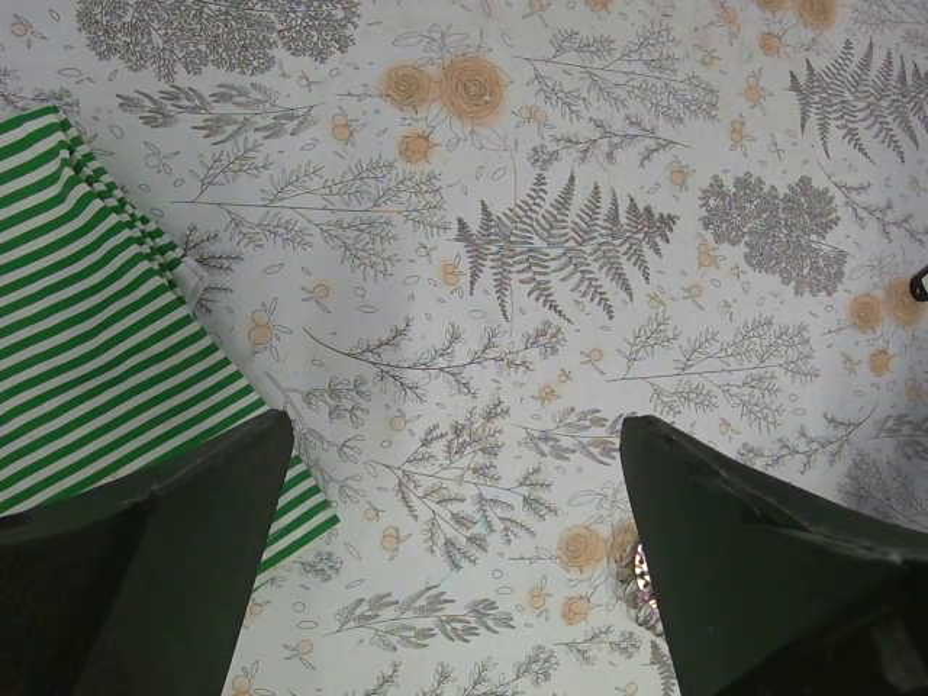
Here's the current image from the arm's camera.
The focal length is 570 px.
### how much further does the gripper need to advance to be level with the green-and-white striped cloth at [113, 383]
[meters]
0.094 m.

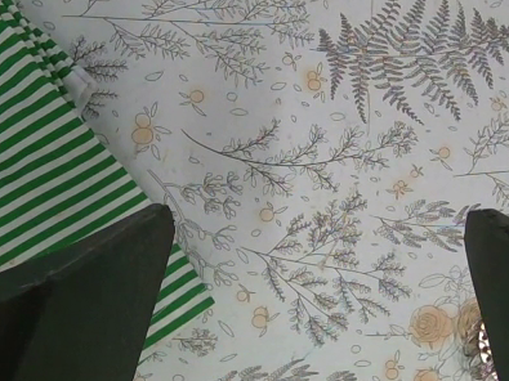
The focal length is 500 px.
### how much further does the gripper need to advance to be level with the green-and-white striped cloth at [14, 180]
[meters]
0.092 m.

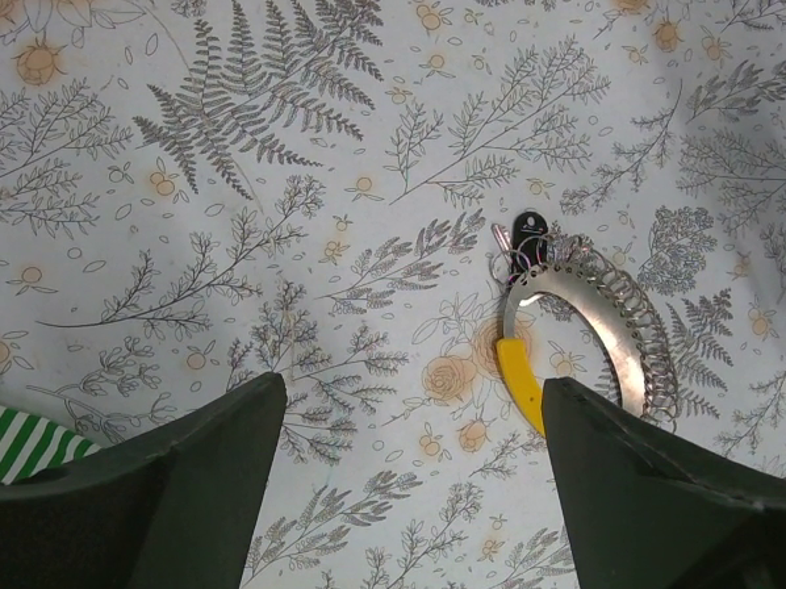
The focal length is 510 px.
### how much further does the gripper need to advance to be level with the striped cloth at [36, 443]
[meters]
0.031 m.

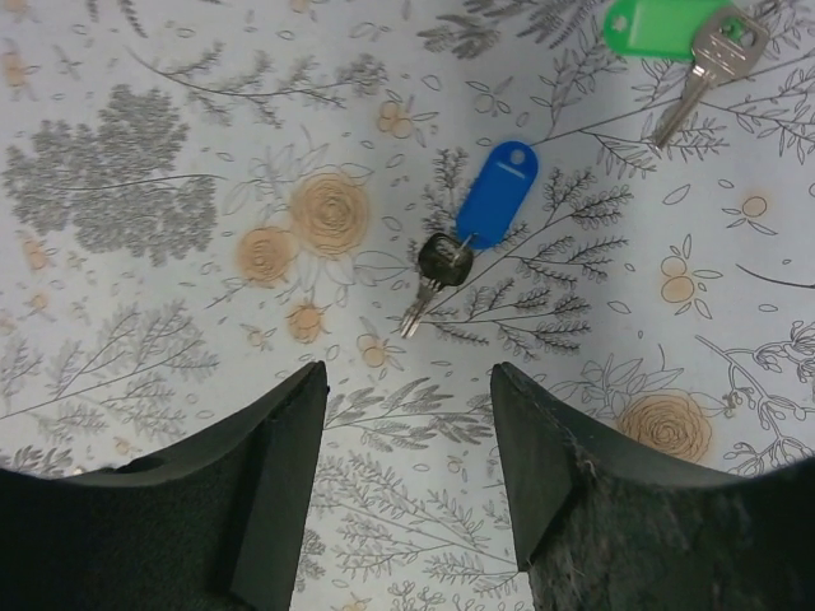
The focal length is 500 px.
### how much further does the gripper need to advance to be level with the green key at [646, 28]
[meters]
0.125 m.

